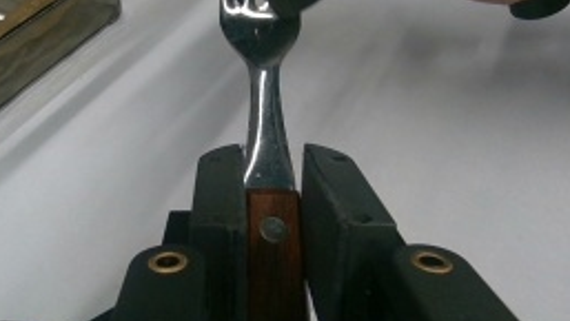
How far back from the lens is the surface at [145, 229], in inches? Roughly 7.1 in
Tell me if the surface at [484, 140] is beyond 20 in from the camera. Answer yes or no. No
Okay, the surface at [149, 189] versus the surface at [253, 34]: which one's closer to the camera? The surface at [253, 34]
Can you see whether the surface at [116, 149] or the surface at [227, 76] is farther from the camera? The surface at [227, 76]
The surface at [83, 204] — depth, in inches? Roughly 7.1 in
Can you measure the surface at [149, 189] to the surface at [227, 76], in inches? Roughly 3.0 in
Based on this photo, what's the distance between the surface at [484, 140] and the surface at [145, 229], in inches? Roughly 6.3 in
